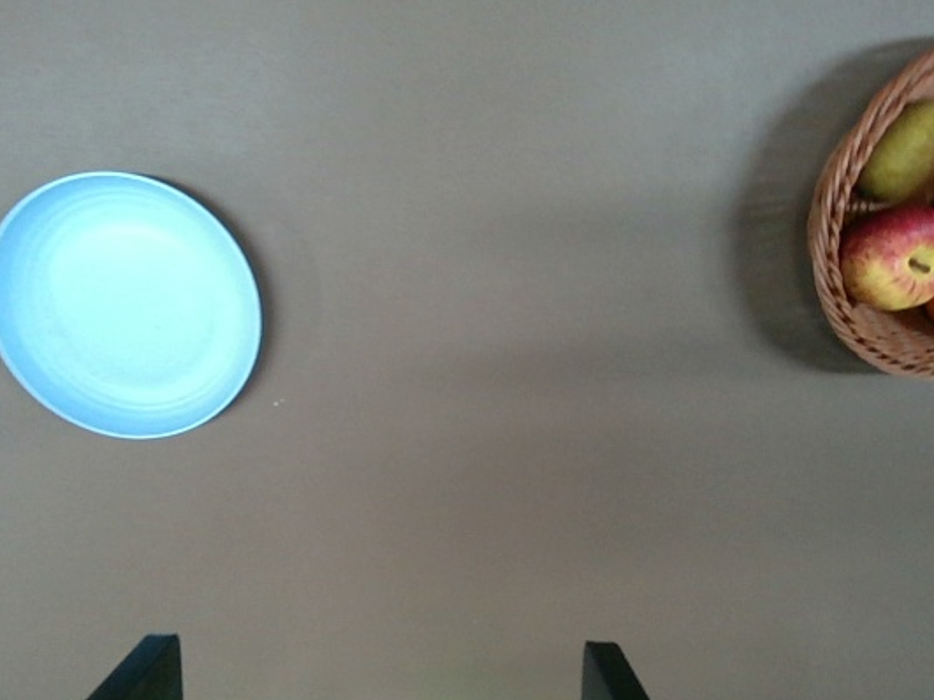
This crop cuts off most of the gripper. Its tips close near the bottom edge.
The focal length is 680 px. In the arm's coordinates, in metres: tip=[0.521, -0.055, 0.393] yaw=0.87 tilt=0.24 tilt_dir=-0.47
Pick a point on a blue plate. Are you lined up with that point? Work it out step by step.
Blue plate: pixel (122, 299)
Spot straight below the gripper: (384, 340)
Offset right in the picture ≈ -0.198 m
Offset up in the picture ≈ 0.039 m
Picture right, in the arm's axes = (cos(yaw), sin(yaw)) = (cos(0.87), sin(0.87)) = (0.645, 0.764)
Picture up, in the arm's axes = (-sin(yaw), cos(yaw)) = (-0.764, 0.645)
Move = offset right × picture right + offset up × picture up = -0.198 × (0.645, 0.764) + 0.039 × (-0.764, 0.645) = (-0.158, -0.126) m
New position = tip + move = (0.521, -0.055) + (-0.158, -0.126) = (0.363, -0.181) m
Length of the move = √((-0.158)² + (-0.126)²) = 0.202 m
Lined up (within 0.02 m)? 0.202 ≥ 0.02, so no
